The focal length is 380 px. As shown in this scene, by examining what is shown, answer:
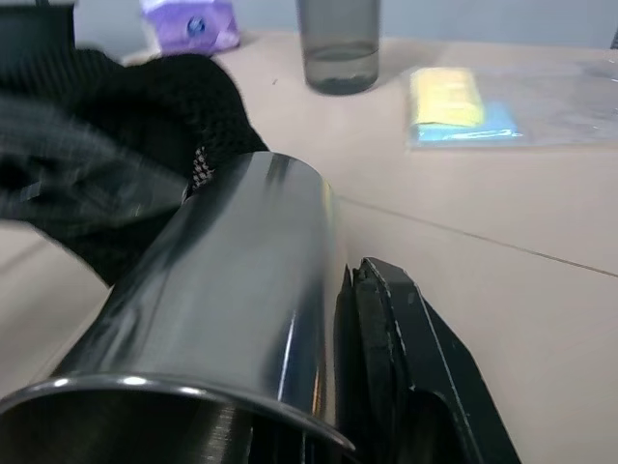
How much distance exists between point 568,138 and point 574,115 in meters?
0.042

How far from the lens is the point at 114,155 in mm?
89

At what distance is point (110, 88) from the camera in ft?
0.292

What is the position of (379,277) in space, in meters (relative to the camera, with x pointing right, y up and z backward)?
(0.015, -0.009, -0.076)

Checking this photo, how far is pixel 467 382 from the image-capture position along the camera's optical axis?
0.057 m

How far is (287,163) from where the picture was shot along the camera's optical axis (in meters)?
0.102

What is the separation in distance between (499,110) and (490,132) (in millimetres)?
39

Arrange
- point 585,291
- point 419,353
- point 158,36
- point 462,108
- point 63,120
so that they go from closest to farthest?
point 419,353 < point 63,120 < point 585,291 < point 462,108 < point 158,36

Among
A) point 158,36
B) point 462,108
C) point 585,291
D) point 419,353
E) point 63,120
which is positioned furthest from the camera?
point 158,36

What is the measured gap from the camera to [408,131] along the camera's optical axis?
1.058 feet

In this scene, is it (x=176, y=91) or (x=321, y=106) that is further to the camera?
(x=321, y=106)

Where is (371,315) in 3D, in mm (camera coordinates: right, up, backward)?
(11, -15, -67)

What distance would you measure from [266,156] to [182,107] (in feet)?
0.085

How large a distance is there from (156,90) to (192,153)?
0.063 ft

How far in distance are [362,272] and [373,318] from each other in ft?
0.057

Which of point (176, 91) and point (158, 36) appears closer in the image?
point (176, 91)

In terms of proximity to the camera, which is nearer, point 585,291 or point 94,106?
point 94,106

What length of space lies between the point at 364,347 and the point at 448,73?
1.217 ft

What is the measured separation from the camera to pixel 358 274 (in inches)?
3.25

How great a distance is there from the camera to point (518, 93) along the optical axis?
34.9cm

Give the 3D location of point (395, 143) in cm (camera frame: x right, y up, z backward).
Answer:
(7.3, 7.2, -31.0)

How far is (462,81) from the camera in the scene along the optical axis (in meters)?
0.350

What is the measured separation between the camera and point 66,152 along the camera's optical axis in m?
0.083
